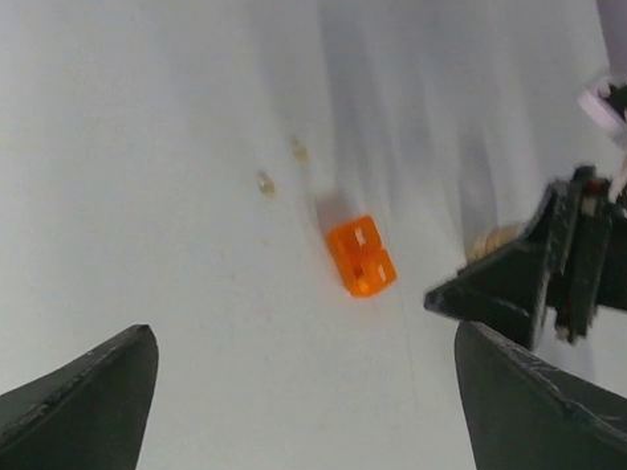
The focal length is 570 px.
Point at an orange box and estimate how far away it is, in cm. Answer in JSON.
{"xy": [354, 244], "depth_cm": 43.9}
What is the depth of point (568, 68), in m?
0.685
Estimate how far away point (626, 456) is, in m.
0.068
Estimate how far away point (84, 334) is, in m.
0.343
